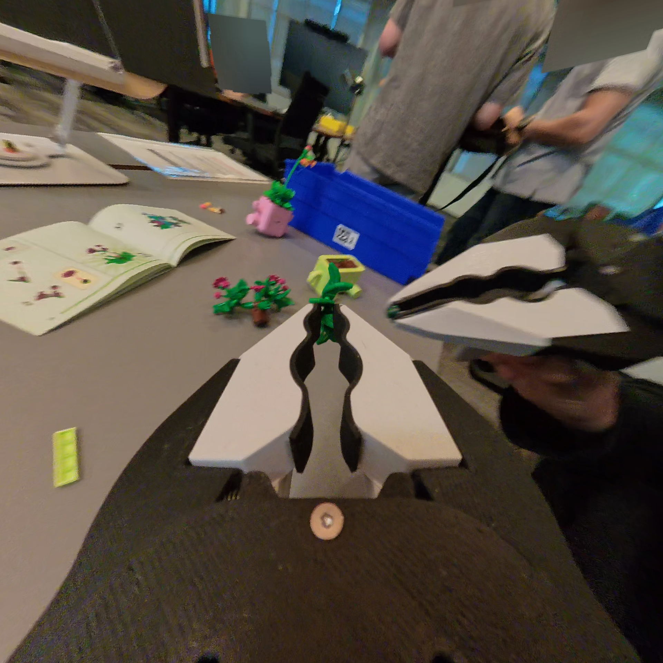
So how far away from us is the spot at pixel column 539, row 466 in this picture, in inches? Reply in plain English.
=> Approximately 10.8 in.
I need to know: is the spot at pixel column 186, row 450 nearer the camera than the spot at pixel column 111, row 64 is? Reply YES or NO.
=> YES.
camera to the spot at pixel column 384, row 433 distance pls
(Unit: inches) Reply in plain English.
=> About 2.8 in from the camera.
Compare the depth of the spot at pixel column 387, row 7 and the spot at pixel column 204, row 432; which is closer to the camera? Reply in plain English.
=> Going with the spot at pixel column 204, row 432.
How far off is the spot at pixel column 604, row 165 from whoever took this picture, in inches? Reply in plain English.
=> 181.0 in or so.
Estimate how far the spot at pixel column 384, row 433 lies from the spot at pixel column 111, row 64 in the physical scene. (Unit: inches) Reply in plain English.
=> Close to 18.8 in.
